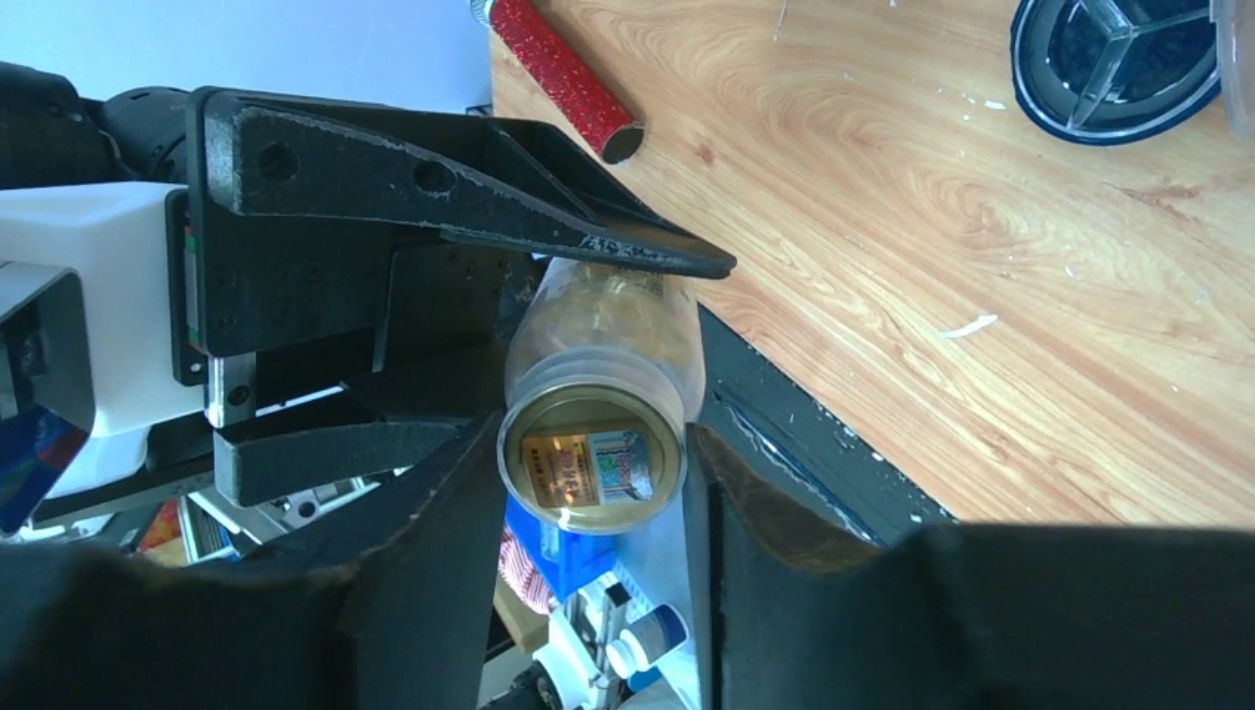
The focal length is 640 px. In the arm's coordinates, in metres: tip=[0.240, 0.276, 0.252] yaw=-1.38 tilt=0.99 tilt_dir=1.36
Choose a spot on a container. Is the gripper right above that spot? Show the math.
Container: pixel (603, 363)
Where the gripper would land: (1076, 219)
Error right in the image ~ 0.007 m, after correcting for the viewing angle (in raw pixels, the point is left of the landing spot)
Error up in the image ~ 0.023 m, after correcting for the viewing angle (in raw pixels, the point is below the landing spot)
Image right, in the arm's axes = (cos(yaw), sin(yaw)) = (cos(-1.38), sin(-1.38)) = (0.190, -0.982)
Image up, in the arm's axes = (-sin(yaw), cos(yaw)) = (0.982, 0.190)
Move = error right * image right + error up * image up = 0.007 * (0.190, -0.982) + 0.023 * (0.982, 0.190) = (0.024, -0.003) m
Target = tip + move = (0.240, 0.276) + (0.024, -0.003) = (0.264, 0.273) m
Length of the move = sqrt(0.024**2 + (-0.003)**2) = 0.024 m
Lined up (within 0.02 m)? 0.024 >= 0.02, so no
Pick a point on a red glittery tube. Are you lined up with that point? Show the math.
Red glittery tube: pixel (582, 96)
Where the gripper would land: (1076, 219)
Error right in the image ~ -0.347 m
Error up in the image ~ 0.007 m
Image right, in the arm's axes = (cos(yaw), sin(yaw)) = (cos(-1.38), sin(-1.38)) = (0.190, -0.982)
Image up, in the arm's axes = (-sin(yaw), cos(yaw)) = (0.982, 0.190)
Move = error right * image right + error up * image up = -0.347 * (0.190, -0.982) + 0.007 * (0.982, 0.190) = (-0.059, 0.342) m
Target = tip + move = (0.240, 0.276) + (-0.059, 0.342) = (0.181, 0.618) m
Length of the move = sqrt((-0.059)**2 + 0.342**2) = 0.347 m
Lined up (within 0.02 m)? 0.347 >= 0.02, so no
